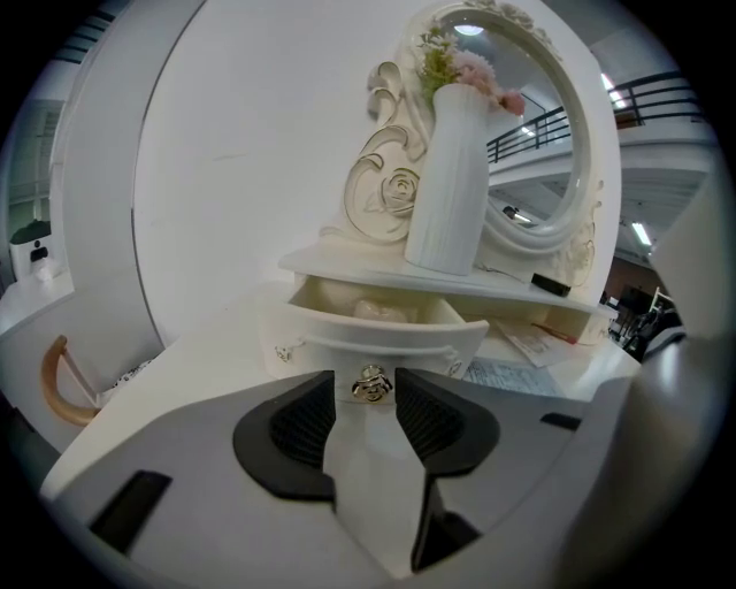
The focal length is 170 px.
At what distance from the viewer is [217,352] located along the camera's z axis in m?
0.138

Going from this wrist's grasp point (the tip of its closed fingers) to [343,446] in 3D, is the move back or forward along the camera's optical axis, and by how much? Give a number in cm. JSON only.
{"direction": "back", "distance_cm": 2.0}

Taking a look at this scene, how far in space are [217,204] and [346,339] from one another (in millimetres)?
357

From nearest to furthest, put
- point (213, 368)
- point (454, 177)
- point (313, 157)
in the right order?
point (213, 368), point (454, 177), point (313, 157)

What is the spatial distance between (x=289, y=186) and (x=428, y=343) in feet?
0.943

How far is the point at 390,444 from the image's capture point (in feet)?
0.309

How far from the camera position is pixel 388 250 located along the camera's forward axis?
0.847 ft

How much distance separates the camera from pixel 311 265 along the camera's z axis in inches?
5.88

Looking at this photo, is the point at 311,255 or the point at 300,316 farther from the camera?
the point at 311,255

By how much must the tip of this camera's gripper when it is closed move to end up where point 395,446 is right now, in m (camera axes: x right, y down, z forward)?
(0.010, 0.051, -0.017)

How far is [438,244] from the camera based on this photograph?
17.6 centimetres

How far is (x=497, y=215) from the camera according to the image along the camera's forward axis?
23.1cm

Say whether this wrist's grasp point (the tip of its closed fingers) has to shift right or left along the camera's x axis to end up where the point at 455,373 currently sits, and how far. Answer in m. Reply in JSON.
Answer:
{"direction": "right", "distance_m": 0.065}

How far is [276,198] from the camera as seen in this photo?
9.47 inches

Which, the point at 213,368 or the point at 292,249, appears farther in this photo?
the point at 292,249

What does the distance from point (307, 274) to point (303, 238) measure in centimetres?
14.2

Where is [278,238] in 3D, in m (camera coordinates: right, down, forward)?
(-0.148, -0.089, 0.262)

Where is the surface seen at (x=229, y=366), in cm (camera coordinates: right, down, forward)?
(-12.8, 6.9, 12.8)

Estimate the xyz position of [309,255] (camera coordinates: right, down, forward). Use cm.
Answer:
(-6.3, -3.9, 18.0)

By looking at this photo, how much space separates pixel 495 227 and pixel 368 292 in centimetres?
24.8

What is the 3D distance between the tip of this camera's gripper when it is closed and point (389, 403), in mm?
41

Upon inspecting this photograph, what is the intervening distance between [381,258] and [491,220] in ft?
0.664

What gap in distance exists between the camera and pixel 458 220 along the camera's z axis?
0.163 m

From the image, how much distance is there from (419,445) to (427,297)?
12.7 cm

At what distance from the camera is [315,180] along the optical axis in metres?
0.231

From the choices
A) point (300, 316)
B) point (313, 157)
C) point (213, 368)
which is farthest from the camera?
point (313, 157)
